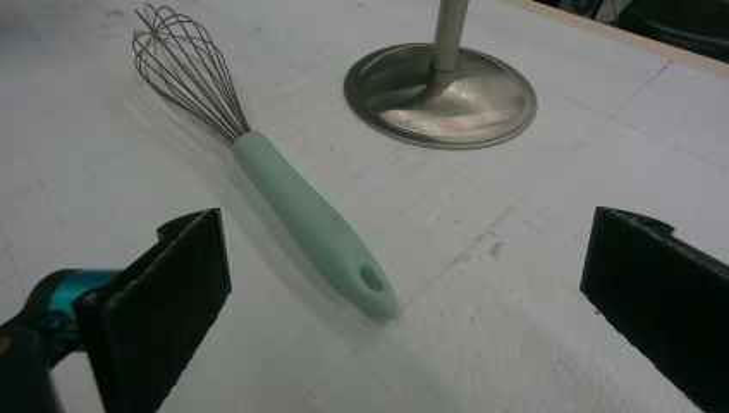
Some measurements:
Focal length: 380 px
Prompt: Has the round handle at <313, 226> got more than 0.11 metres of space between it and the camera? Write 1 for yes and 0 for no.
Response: 1

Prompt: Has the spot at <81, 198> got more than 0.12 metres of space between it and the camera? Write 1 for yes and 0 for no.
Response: 1

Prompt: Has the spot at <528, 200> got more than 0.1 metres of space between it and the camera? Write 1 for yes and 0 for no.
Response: 1

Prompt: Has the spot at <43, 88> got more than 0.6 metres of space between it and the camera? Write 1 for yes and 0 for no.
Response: 0

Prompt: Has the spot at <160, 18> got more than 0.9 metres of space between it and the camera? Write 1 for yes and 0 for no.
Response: 0

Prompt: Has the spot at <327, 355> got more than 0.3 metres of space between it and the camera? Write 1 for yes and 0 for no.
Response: 0

